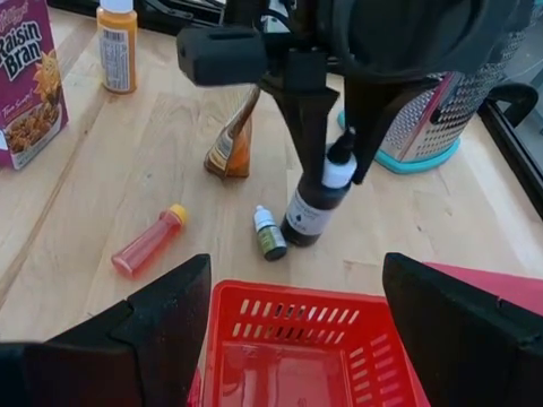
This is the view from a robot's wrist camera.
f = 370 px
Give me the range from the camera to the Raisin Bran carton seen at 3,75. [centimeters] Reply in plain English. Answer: I'd say 23.4 cm.
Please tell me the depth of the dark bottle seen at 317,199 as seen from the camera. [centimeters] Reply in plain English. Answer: The dark bottle seen at 317,199 sits about 26.3 cm away.
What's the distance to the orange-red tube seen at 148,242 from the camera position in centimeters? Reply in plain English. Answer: It's about 25.9 cm away.
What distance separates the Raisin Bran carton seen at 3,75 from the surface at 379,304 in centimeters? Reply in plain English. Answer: roughly 28.3 cm
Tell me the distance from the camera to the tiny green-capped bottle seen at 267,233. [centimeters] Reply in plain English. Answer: Close to 29.0 cm.
